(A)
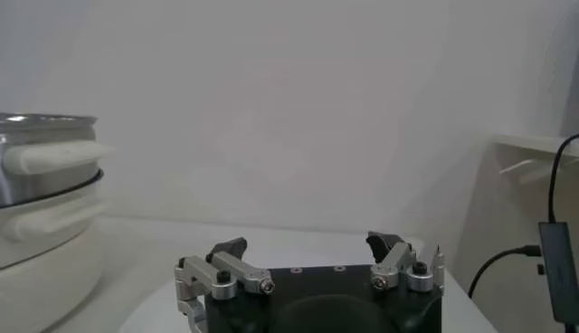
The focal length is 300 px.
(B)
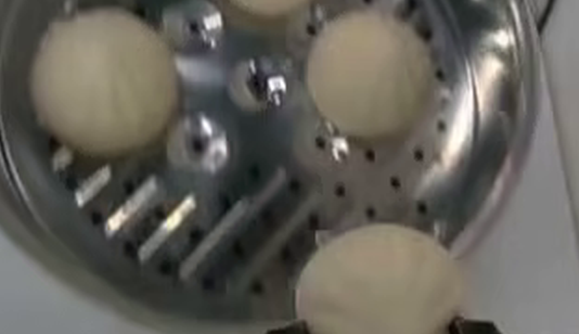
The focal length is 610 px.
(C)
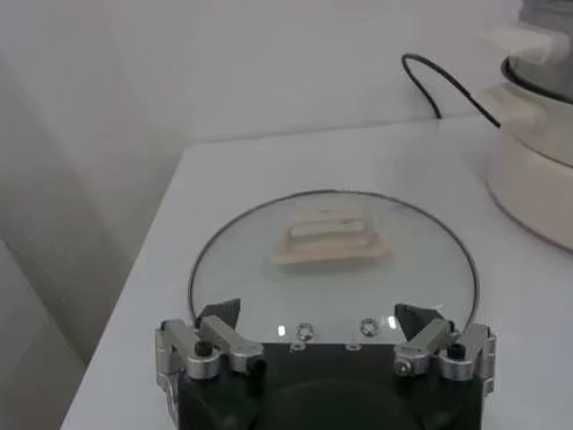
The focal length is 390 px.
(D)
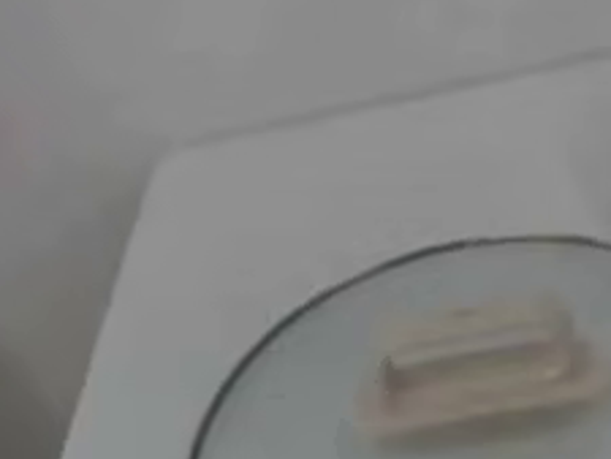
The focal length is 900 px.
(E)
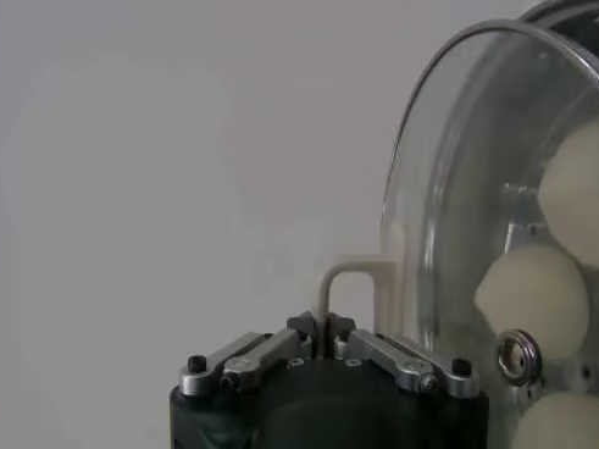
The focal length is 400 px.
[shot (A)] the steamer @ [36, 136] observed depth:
27.9 centimeters
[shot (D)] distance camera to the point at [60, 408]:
85.7 centimeters
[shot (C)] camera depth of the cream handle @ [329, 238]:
36.5 centimeters
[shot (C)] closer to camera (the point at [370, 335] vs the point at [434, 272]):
the point at [370, 335]
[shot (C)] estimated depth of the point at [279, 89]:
64.1 centimeters
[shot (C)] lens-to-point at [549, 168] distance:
35.9 centimeters
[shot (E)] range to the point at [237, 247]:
49.2 centimeters
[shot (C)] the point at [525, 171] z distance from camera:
38.7 centimeters
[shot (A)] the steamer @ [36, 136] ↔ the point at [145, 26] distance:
37.7 centimeters
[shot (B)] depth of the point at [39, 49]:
34.0 centimeters
